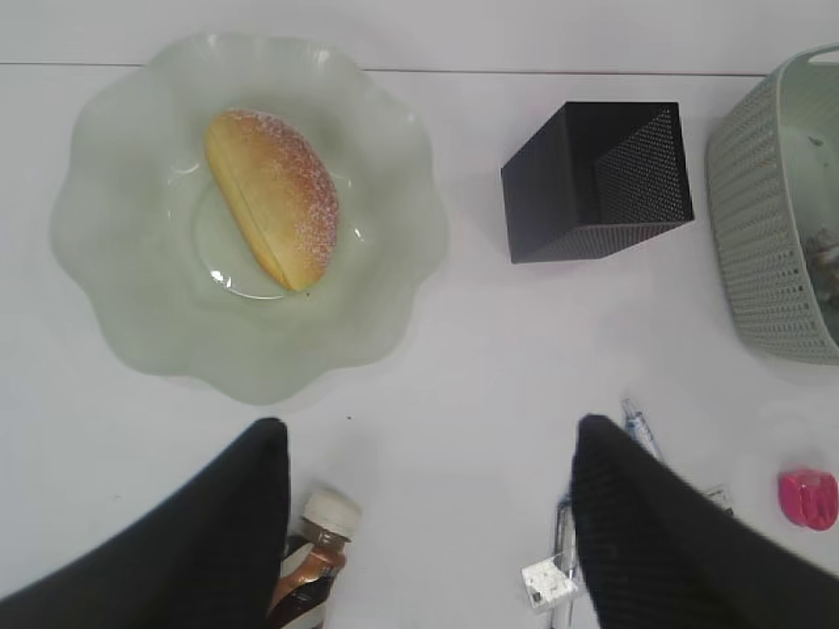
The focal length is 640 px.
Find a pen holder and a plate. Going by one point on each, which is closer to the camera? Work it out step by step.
Pen holder: pixel (597, 184), depth ≈ 46.6 cm
Plate: pixel (146, 302), depth ≈ 37.5 cm
Depths: 37.5 < 46.6
Closer: plate
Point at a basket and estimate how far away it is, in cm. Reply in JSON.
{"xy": [767, 223], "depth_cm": 42.5}
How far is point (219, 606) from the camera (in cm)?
8.5
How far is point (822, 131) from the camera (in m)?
0.525
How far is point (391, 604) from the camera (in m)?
0.404
